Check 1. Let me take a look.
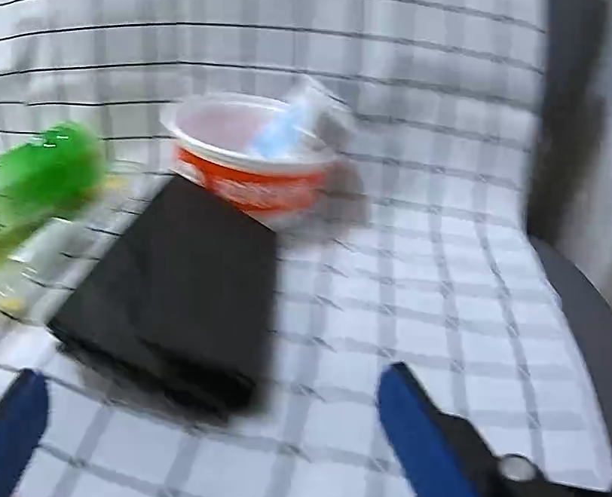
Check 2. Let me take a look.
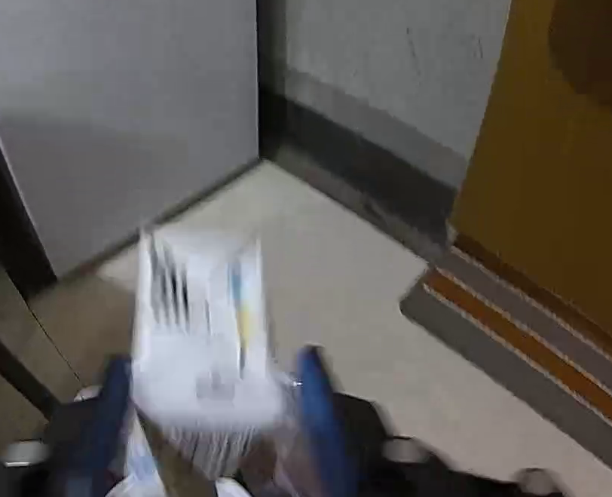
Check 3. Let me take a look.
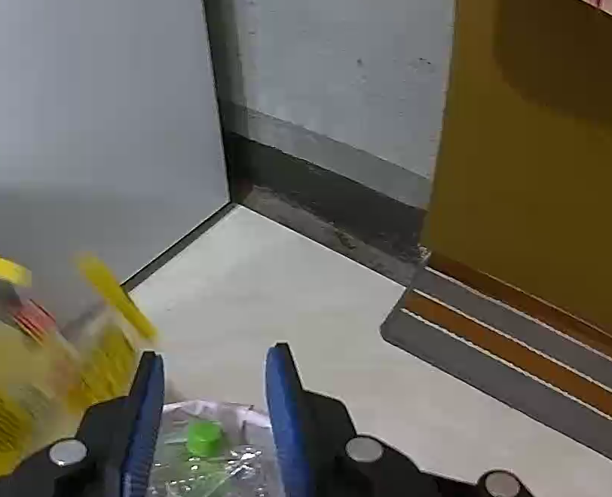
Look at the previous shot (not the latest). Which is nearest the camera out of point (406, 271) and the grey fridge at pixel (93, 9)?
The grey fridge at pixel (93, 9).
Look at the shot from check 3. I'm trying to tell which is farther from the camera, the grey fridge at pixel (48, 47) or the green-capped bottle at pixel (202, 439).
The grey fridge.
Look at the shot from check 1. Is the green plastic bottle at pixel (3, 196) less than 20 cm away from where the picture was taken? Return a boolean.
False
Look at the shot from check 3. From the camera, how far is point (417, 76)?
Around 69.7 cm.
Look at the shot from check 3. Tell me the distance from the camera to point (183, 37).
Around 71.4 cm.
